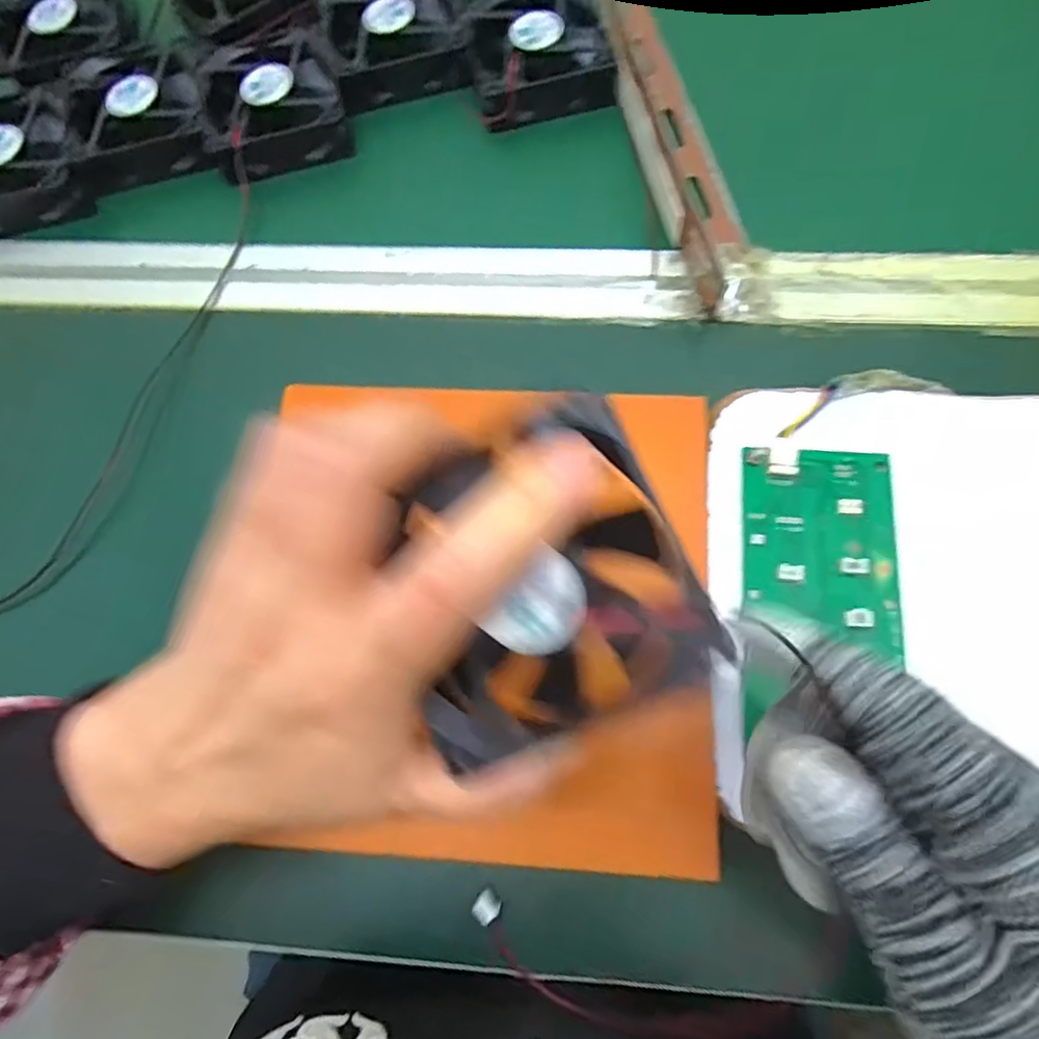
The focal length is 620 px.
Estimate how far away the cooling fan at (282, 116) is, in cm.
37.2
